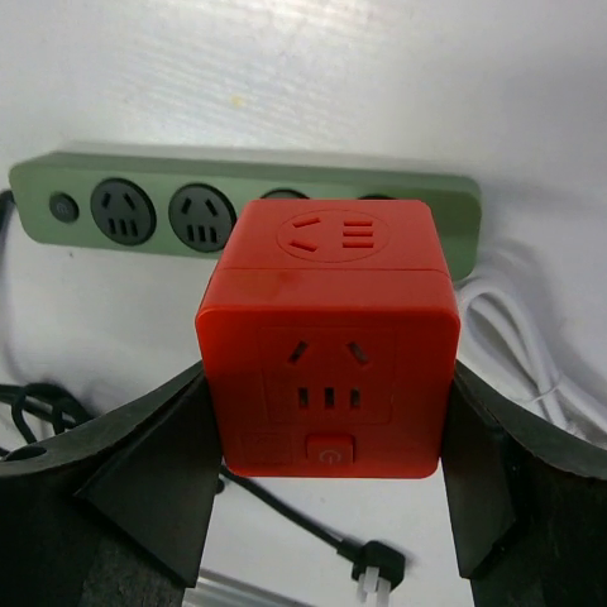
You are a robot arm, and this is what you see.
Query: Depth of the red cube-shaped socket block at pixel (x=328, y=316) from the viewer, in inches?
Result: roughly 4.2 in
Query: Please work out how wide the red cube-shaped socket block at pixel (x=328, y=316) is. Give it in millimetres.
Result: roughly 57 mm
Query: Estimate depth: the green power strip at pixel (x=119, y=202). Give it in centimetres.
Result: roughly 25.5 cm
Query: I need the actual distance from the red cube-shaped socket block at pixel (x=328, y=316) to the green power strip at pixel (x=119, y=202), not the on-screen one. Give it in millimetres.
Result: roughly 195 mm
